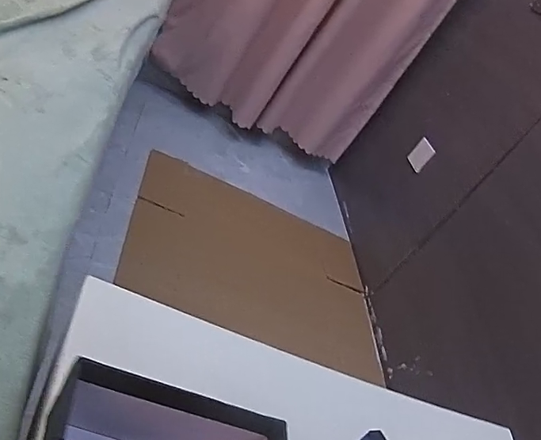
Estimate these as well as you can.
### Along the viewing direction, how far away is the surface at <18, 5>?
56.0 centimeters

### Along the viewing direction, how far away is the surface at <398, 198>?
141.1 centimeters

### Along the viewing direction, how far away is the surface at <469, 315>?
99.2 centimeters

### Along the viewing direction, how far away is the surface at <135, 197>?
112.9 centimeters

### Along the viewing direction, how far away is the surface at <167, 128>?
146.5 centimeters

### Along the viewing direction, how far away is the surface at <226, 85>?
160.4 centimeters

